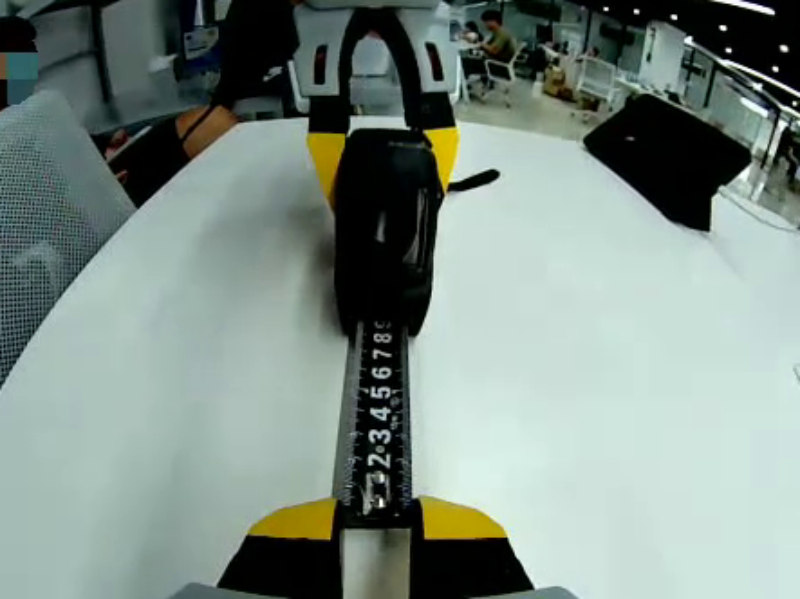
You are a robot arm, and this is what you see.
> open gripper how much for the numbered blade at (x=376, y=491)? I need it in millimetres. Digits only.
25
> Compute the depth of the numbered blade at (x=376, y=491) in camera coordinates. I need it in millimetres. Digits only.
122
